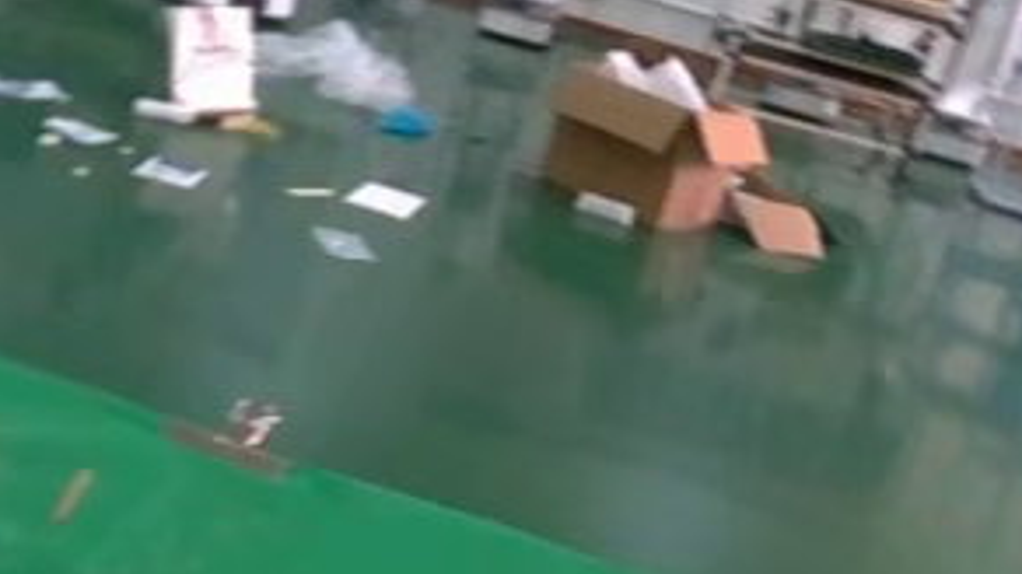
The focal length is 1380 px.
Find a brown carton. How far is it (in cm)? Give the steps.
Location: (635, 148)
Edge pixels: (553, 123), (732, 182)
Span in the image = sqrt((732 - 553)**2 + (182 - 123)**2) = 188 px
Actual span ~ 58.9 cm
Depth = focal length * actual span / span in the image = 1380 * 58.9 / 188 = 432.4 cm
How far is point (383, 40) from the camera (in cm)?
617.0
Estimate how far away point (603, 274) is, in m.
3.879
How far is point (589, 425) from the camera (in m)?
2.939
